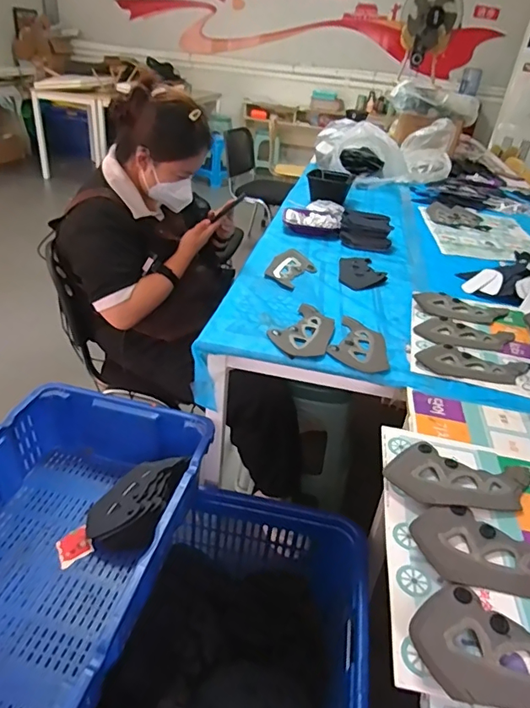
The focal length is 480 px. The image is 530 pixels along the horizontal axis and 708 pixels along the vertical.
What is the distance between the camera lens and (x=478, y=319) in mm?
1186

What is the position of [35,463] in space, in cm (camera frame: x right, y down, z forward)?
(-53.8, 25.5, 113.2)

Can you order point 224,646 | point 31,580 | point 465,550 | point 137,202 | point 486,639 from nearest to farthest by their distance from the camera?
point 486,639, point 465,550, point 31,580, point 224,646, point 137,202

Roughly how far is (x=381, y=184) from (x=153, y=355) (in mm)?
1618

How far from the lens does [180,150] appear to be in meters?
1.20

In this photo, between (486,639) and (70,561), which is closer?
(486,639)

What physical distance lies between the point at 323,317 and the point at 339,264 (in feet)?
1.21

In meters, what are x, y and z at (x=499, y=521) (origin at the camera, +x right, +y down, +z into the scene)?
(0.317, 0.227, 0.655)

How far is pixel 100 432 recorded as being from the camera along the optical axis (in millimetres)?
1158

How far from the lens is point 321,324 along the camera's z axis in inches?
42.29

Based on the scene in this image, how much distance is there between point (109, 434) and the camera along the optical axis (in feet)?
3.79

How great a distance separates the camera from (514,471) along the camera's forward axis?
746 mm

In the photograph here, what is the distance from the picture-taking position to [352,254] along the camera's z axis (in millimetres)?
1511

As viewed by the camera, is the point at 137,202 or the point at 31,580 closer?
the point at 31,580

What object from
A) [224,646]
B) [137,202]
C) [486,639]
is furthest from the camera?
[137,202]

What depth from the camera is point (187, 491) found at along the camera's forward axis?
923 mm

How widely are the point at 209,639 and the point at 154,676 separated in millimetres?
137

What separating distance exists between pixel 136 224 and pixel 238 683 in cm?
107.3

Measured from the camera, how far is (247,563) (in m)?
1.23

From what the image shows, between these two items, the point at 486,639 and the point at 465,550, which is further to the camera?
the point at 465,550

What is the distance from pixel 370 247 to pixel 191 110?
0.71 metres

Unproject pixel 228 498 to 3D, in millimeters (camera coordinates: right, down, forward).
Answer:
(-87, 343, 1153)

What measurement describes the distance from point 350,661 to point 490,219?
1.83m
